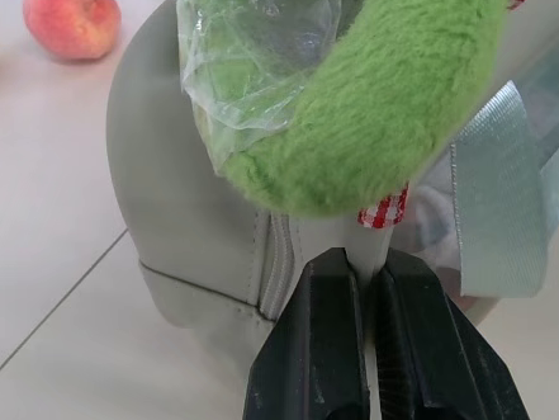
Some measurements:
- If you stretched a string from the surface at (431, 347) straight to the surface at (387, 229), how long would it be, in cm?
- 2.4 centimetres
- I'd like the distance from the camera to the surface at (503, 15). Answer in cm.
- Looks like 6.3 centimetres.
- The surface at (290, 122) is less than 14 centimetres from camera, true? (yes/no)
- Yes
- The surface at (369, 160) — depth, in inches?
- Estimated at 2.4 inches.
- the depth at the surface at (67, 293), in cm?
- About 25.0 centimetres from the camera.
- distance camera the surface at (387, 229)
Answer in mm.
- Estimated at 83 millimetres.
